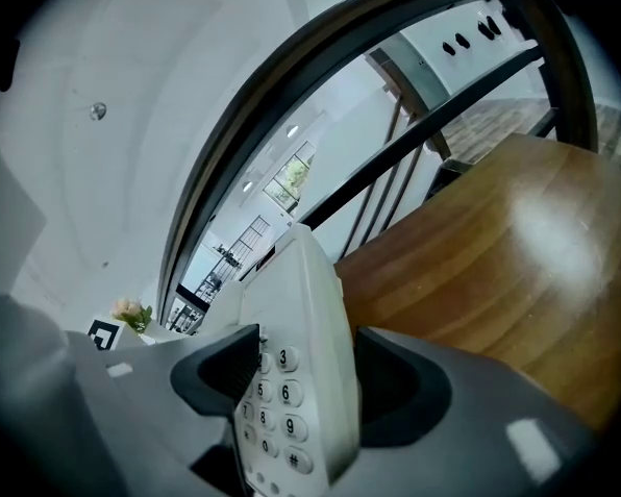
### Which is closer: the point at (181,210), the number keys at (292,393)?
Going with the number keys at (292,393).

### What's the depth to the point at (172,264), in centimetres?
Depth: 47.5cm.

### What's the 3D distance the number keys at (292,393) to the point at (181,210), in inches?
roughly 18.7in

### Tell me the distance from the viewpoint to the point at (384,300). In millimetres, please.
Roughly 187mm from the viewpoint.

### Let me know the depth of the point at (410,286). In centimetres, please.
It's 17.1cm away.

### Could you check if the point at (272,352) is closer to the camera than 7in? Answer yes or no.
Yes.

